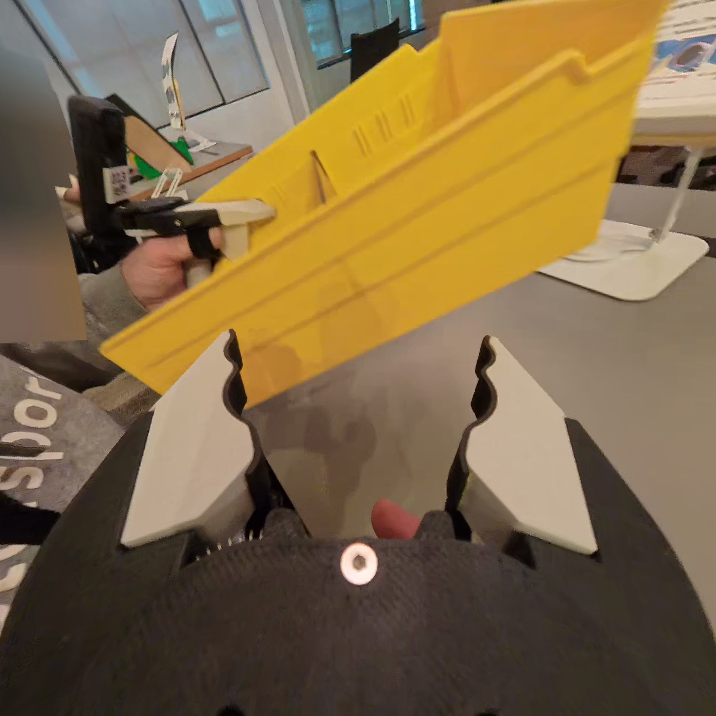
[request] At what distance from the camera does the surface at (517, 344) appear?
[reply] 14.1 inches
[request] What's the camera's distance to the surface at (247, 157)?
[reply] 64.2 inches
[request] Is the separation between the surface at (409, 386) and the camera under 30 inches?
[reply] yes
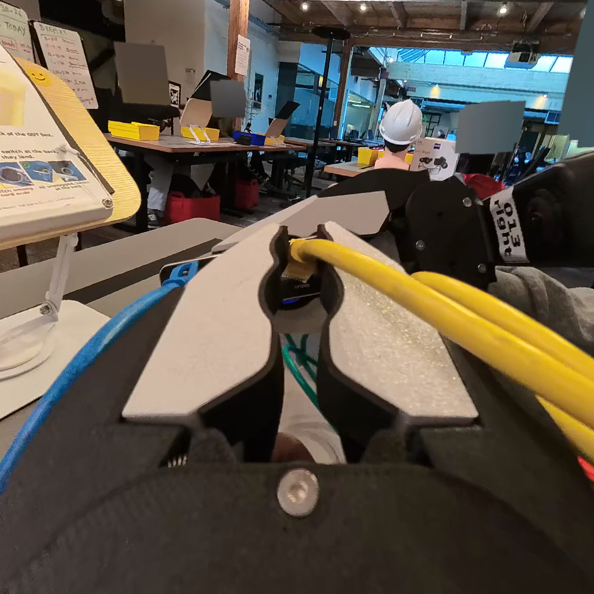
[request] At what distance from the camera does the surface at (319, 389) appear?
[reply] 3.3 inches
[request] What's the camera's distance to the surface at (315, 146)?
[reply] 147.4 inches
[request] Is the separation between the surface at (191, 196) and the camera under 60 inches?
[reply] no
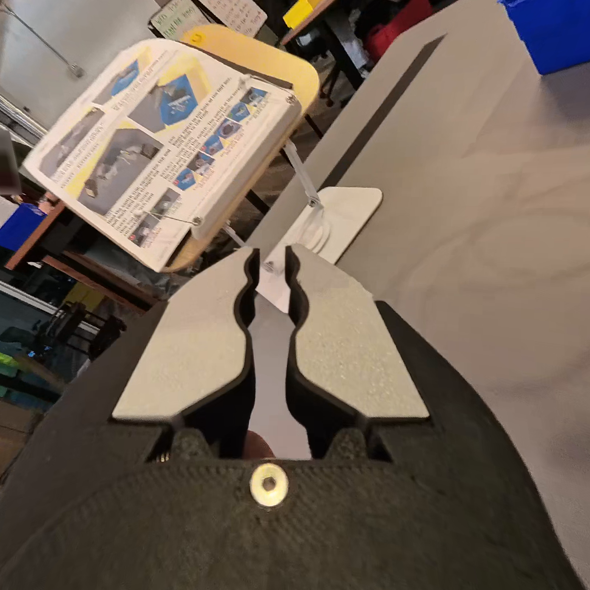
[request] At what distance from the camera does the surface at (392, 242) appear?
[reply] 14.7 inches
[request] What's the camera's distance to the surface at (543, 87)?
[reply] 13.6 inches
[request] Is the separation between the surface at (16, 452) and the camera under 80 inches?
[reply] no
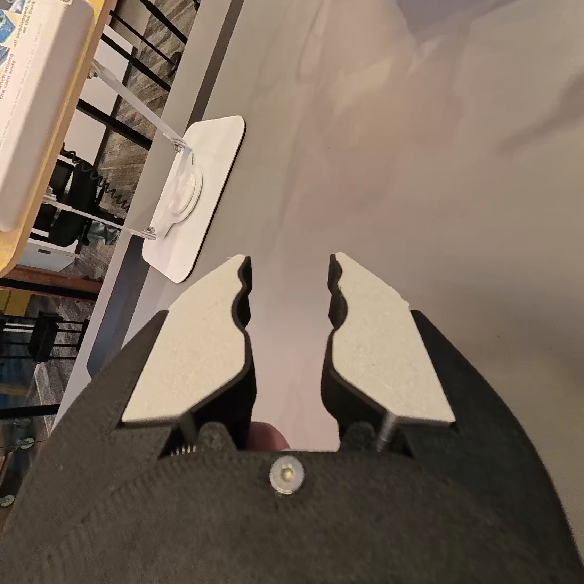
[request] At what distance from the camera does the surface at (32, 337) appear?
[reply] 80.6 inches
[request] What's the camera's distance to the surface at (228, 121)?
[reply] 14.0 inches
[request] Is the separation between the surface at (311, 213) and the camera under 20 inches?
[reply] yes
